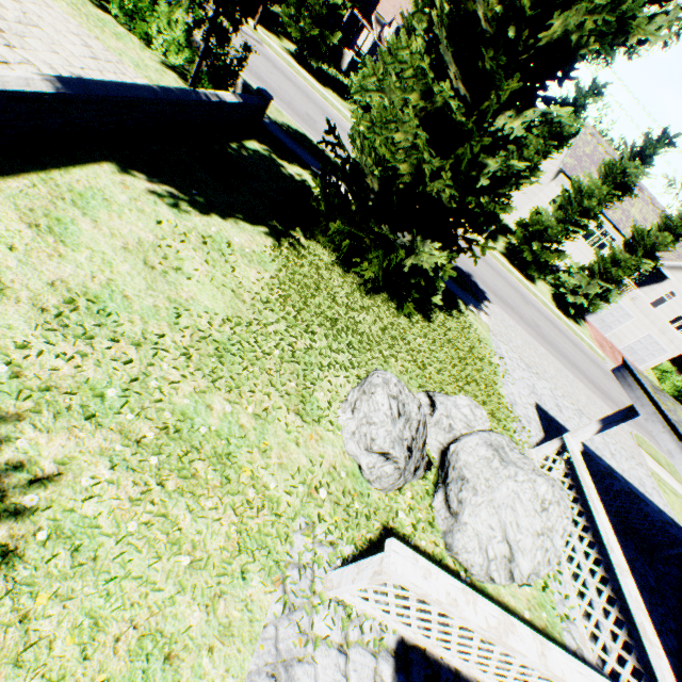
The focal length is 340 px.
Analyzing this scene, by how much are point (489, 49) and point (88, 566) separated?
792 centimetres

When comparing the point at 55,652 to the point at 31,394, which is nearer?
the point at 55,652

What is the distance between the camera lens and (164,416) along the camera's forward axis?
3732mm

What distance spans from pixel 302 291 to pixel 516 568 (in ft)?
18.1

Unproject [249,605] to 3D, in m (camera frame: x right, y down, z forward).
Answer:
(-0.84, 2.46, 3.16)

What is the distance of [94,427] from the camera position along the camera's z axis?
326 centimetres

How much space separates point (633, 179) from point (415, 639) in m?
29.4

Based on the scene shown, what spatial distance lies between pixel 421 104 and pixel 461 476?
6.29 meters

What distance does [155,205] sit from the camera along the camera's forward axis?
5730 mm

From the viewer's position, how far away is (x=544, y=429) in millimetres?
10305

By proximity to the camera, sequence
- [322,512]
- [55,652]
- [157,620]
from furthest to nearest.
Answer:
[322,512] → [157,620] → [55,652]

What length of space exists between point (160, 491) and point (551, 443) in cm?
855

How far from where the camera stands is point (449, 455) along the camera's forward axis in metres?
5.42

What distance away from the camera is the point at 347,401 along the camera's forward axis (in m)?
5.55

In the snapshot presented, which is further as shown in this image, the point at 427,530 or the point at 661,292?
the point at 661,292

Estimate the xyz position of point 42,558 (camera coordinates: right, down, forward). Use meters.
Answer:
(-2.24, 1.63, 2.55)

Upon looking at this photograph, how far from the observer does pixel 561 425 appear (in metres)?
11.5

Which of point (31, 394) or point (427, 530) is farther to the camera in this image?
point (427, 530)

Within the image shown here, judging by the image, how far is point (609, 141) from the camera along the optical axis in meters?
63.1

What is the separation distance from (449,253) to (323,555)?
24.0ft

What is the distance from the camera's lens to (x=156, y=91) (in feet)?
21.0

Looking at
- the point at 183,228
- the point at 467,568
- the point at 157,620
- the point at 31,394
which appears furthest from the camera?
the point at 183,228

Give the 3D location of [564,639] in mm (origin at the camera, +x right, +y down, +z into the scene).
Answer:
(3537, 4735, 5402)
